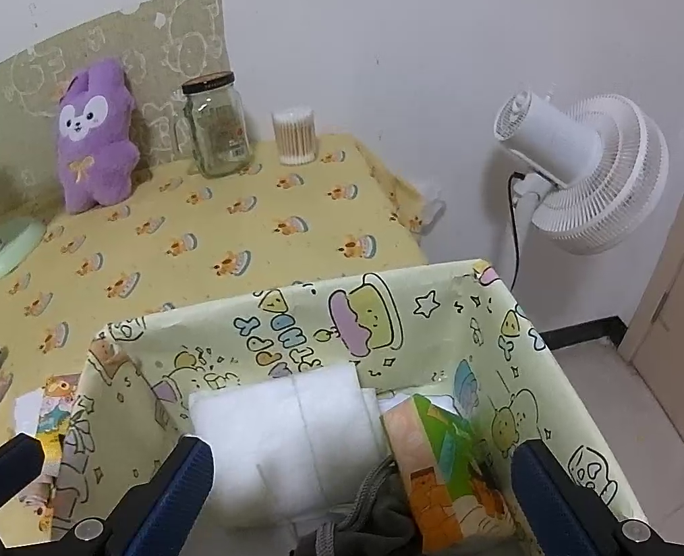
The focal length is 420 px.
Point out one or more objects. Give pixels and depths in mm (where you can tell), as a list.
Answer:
- glass jar (216, 129)
- purple plush (95, 140): 494 mm
- tissue pack (446, 463): 155 mm

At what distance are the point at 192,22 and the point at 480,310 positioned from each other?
1.962 feet

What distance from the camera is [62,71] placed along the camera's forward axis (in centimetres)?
49.7

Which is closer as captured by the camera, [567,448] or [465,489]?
[567,448]

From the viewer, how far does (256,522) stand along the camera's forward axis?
0.174 m

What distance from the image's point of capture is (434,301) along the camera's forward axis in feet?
0.657

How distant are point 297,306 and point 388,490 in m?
0.092

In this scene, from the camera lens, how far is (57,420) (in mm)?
215

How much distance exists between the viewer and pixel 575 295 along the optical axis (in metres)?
1.024

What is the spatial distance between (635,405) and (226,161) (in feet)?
4.127

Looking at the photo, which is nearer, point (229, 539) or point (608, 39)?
point (229, 539)

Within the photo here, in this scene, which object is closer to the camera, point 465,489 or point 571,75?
point 465,489

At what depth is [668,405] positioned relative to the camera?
0.926 m

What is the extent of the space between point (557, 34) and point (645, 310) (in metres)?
0.865

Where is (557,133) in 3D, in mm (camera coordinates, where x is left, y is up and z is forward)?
(-309, 221, 527)

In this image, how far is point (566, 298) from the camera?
1025mm

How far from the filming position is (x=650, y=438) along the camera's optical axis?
896 mm

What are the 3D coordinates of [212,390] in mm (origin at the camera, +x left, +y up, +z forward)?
(68, -57, 203)
